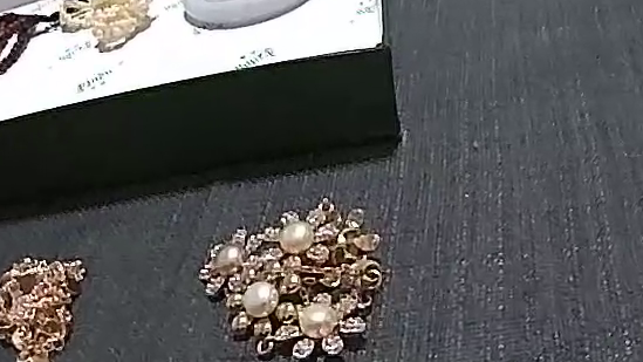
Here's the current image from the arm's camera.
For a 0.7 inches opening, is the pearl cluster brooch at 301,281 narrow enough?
no
